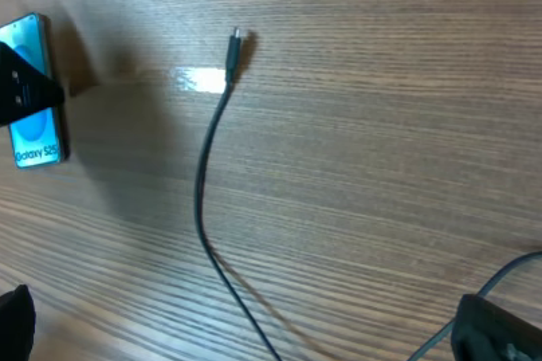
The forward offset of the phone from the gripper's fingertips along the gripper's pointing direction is 32 cm.
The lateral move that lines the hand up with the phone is 20 cm to the left.
